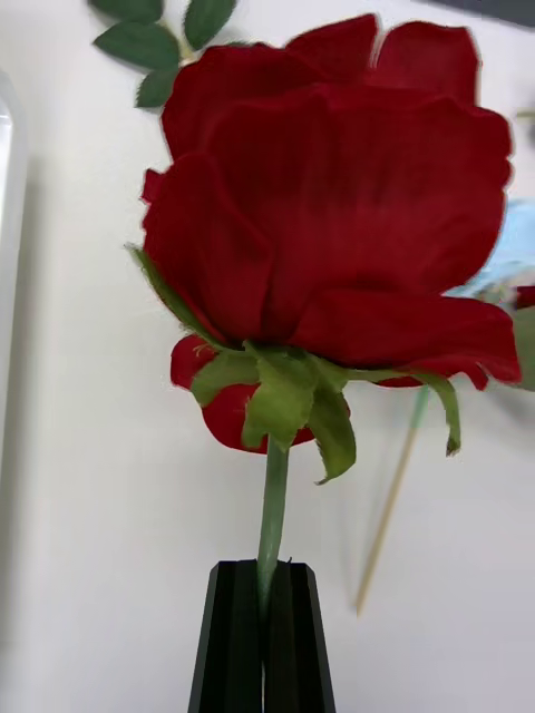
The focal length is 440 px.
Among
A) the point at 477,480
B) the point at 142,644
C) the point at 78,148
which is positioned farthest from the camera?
the point at 477,480

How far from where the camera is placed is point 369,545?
29.7 centimetres

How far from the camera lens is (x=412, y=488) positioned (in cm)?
31.3

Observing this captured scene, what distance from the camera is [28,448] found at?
0.253 meters

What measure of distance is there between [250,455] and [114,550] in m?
0.098

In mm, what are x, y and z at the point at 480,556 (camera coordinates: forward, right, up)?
(318, 159, -147)

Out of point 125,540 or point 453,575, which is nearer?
point 125,540

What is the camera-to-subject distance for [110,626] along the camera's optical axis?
24.8 centimetres

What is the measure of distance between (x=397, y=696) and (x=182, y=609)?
0.516 ft

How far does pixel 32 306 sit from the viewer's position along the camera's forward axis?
266 mm

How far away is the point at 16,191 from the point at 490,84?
41.5cm

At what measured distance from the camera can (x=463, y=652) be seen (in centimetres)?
30.3

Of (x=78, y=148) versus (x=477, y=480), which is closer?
(x=78, y=148)

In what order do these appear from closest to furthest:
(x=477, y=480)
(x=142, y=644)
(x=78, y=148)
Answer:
(x=142, y=644), (x=78, y=148), (x=477, y=480)

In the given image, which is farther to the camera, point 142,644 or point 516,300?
point 516,300

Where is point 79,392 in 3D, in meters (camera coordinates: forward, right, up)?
(0.265, -0.113, -0.022)

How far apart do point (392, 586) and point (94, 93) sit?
0.397m

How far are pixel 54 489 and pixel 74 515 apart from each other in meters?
0.019

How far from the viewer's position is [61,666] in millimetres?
239

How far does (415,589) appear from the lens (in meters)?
0.301

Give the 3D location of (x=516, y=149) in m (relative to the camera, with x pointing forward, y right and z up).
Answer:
(0.394, 0.229, 0.189)

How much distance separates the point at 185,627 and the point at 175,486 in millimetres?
83

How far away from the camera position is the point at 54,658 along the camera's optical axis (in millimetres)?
238
